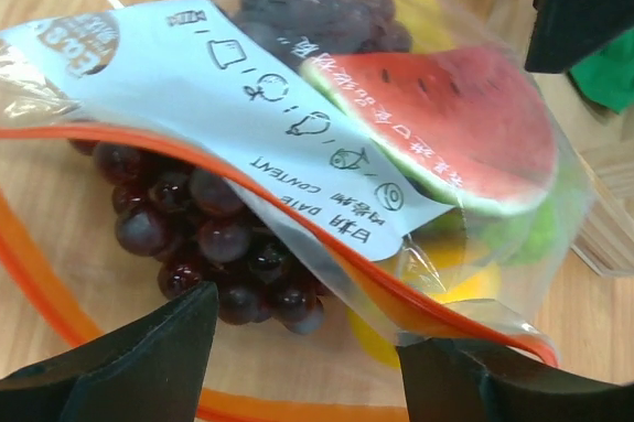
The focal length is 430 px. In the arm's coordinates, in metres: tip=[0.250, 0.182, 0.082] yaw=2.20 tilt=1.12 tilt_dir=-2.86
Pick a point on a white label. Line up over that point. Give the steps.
White label: pixel (167, 67)
Where the gripper would land: (303, 294)
Gap right in the picture ~ -0.052 m
Gap up in the picture ~ 0.064 m
Picture right, in the arm's axes = (cos(yaw), sin(yaw)) = (cos(2.20), sin(2.20)) = (-0.589, 0.808)
Picture up, in the arm's axes = (-sin(yaw), cos(yaw)) = (-0.808, -0.589)
Move = gap right * picture right + gap up * picture up = -0.052 * (-0.589, 0.808) + 0.064 * (-0.808, -0.589) = (-0.021, -0.080) m
New position = tip + move = (0.250, 0.182) + (-0.021, -0.080) = (0.229, 0.102) m
Length of the move = sqrt((-0.021)**2 + (-0.080)**2) = 0.083 m
Lined up before moving (within 0.02 m)? 0.083 >= 0.02, so no
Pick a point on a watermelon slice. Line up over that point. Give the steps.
Watermelon slice: pixel (459, 117)
Where the gripper would land: (303, 294)
Gap right in the picture ~ 0.046 m
Gap up in the picture ~ 0.065 m
Picture right, in the arm's axes = (cos(yaw), sin(yaw)) = (cos(2.20), sin(2.20)) = (-0.589, 0.808)
Picture up, in the arm's axes = (-sin(yaw), cos(yaw)) = (-0.808, -0.589)
Move = gap right * picture right + gap up * picture up = 0.046 * (-0.589, 0.808) + 0.065 * (-0.808, -0.589) = (-0.080, -0.001) m
New position = tip + move = (0.250, 0.182) + (-0.080, -0.001) = (0.170, 0.181) m
Length of the move = sqrt((-0.080)**2 + (-0.001)**2) = 0.080 m
Lined up before moving (within 0.02 m)? 0.080 >= 0.02, so no
